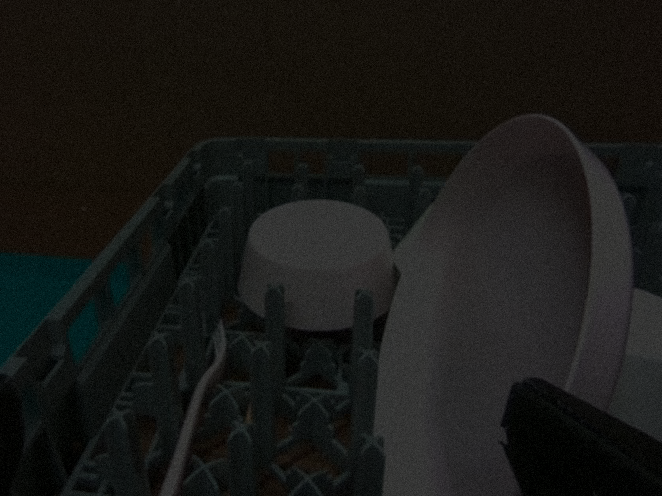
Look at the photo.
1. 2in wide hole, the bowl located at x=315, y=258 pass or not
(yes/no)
No.
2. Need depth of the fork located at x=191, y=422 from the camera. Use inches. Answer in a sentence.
The fork located at x=191, y=422 sits about 11.1in away.
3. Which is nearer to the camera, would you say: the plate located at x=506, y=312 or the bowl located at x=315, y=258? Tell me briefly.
Closer: the plate
